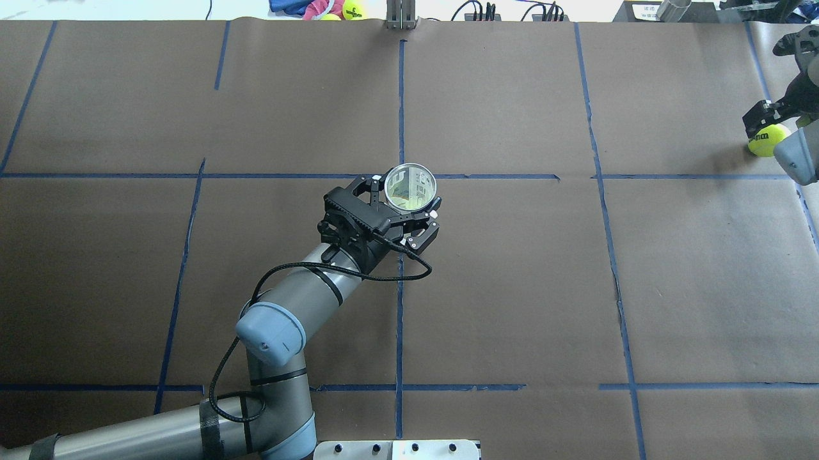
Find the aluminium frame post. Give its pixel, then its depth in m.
(400, 14), 0.992 m
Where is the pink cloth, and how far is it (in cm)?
(315, 9), 116.1 cm
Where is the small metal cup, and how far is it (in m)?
(669, 11), 1.077 m
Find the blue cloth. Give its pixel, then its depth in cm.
(292, 8), 117.0 cm
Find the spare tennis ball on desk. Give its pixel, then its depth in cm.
(352, 11), 112.1 cm
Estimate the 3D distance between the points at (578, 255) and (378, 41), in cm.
64.2
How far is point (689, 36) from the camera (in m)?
1.028
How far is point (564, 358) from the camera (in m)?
0.777
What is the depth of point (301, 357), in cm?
61.4
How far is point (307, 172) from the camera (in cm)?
89.8
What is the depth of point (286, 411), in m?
0.578
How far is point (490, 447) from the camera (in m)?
0.722
